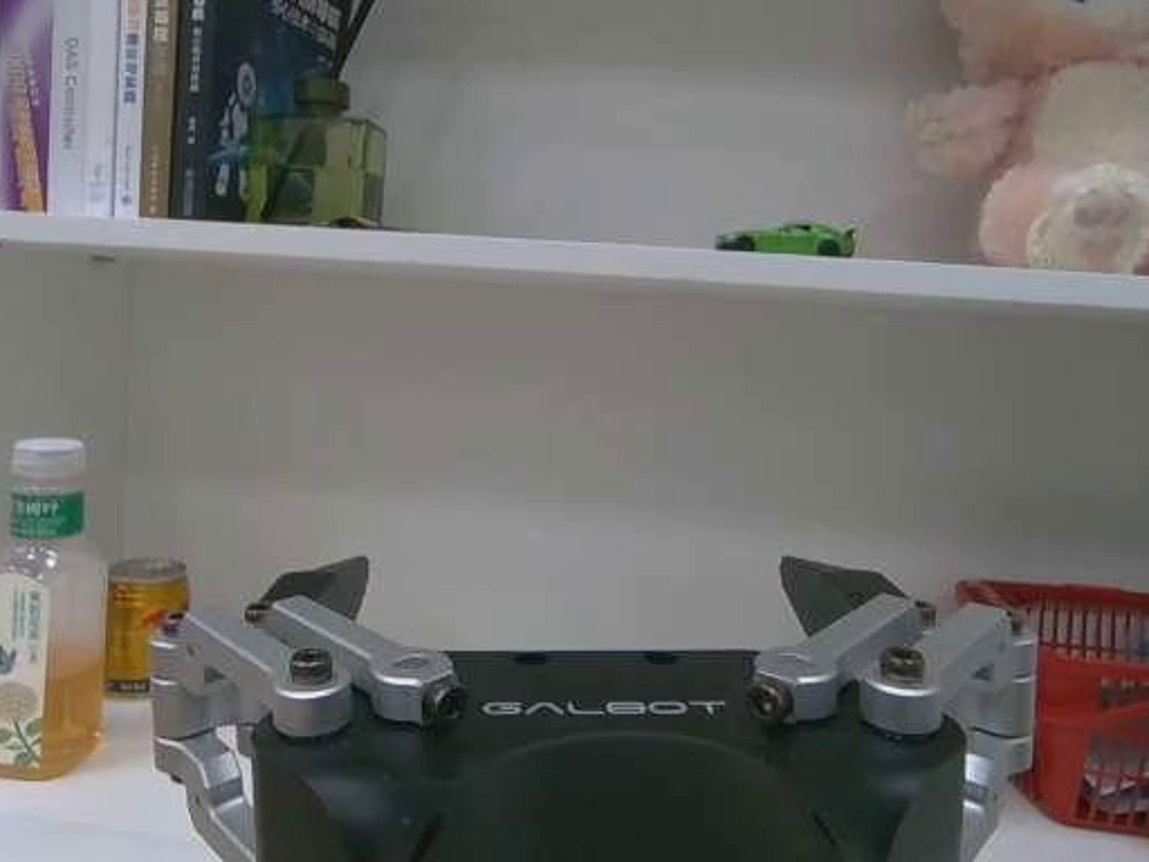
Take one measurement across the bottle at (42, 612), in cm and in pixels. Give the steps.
Actual size: about 20.5 cm
Opposite edges: (40, 777), (45, 439)
Size in pixels = sqrt((45 - 40)^2 + (777 - 439)^2) = 338 px
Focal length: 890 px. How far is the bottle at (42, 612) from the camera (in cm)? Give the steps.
Distance = focal length * actual size / size in pixels = 890 * 20.5 / 338 = 54.0 cm
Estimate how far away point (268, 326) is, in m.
0.769
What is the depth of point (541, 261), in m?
0.503
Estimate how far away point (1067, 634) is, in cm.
69.8
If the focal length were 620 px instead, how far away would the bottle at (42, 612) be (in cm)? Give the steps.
Distance = focal length * actual size / size in pixels = 620 * 20.5 / 338 = 37.6 cm
